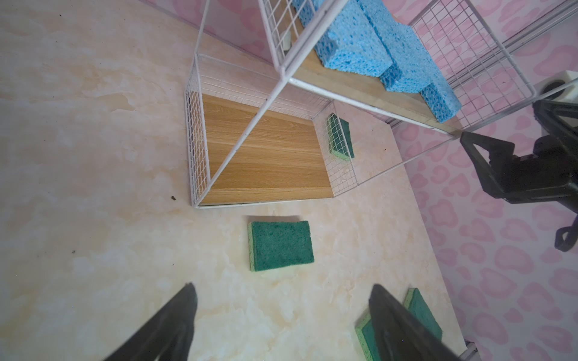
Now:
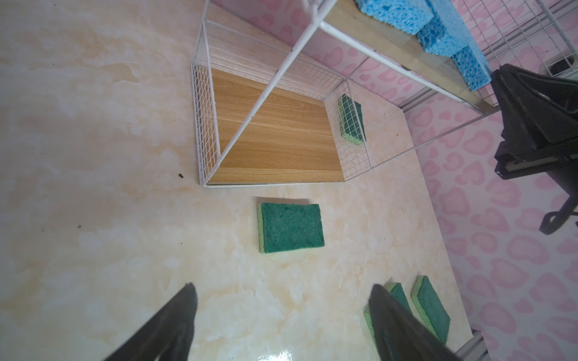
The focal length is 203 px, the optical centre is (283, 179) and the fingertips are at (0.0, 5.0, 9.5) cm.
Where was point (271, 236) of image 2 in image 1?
[261, 254]
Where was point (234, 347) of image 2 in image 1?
out of view
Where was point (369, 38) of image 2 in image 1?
[334, 87]
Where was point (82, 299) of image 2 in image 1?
[74, 323]
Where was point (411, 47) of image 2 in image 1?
[374, 89]
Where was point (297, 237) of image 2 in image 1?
[287, 254]
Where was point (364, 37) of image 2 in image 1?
[329, 86]
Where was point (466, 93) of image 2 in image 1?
[434, 123]
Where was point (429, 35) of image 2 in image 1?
[388, 77]
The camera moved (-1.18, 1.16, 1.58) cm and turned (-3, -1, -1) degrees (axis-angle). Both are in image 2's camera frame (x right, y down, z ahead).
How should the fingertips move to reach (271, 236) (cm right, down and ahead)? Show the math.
In image 1: (261, 254)
Lens distortion: small
Without the rotation = (261, 254) rotated by (3, 1, 1) degrees = (264, 242)
Disparity in x = 264 - 271 = -7 px, too small to triangulate
Depth ~ 29.6 cm
Right of the camera ~ -1.7 cm
Down from the camera ~ 7.8 cm
Offset = (right, down, depth) - fingertips = (-1.7, 7.8, 29.6) - (0.0, 5.0, 9.5) = (-1.7, 2.8, 20.1) cm
Between the fingers? no
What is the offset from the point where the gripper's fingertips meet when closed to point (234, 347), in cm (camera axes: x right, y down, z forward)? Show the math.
In image 1: out of view, so can't triangulate
Depth ~ 24.6 cm
Right of the camera ~ -5.9 cm
Down from the camera ~ 19.1 cm
Offset = (right, down, depth) - fingertips = (-5.9, 19.1, 24.6) - (0.0, 5.0, 9.5) = (-5.9, 14.1, 15.1) cm
Between the fingers? no
